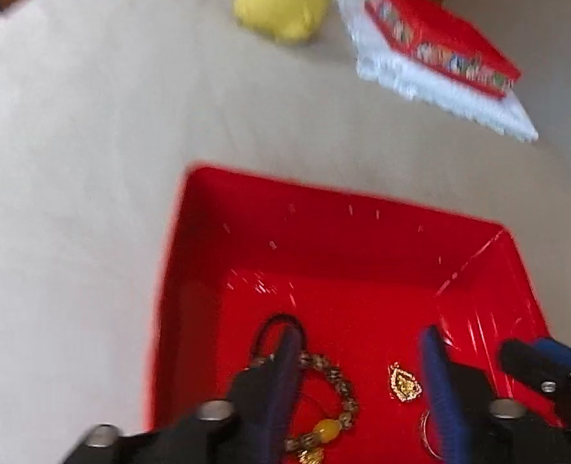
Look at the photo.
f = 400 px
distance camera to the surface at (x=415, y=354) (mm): 268
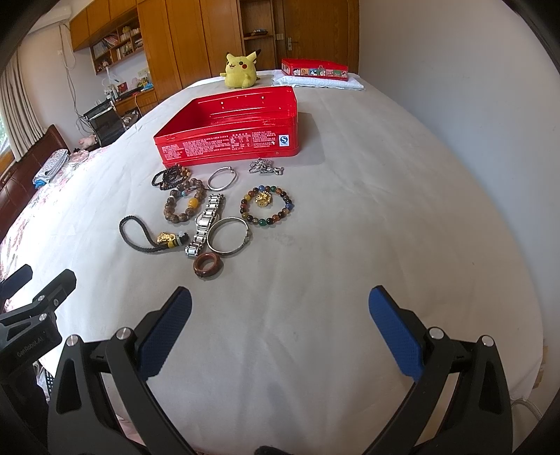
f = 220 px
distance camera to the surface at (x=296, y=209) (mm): 255
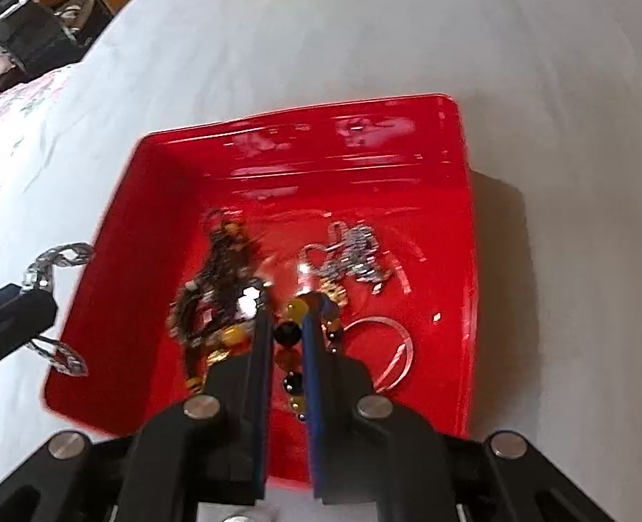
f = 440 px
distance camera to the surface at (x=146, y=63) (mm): 527
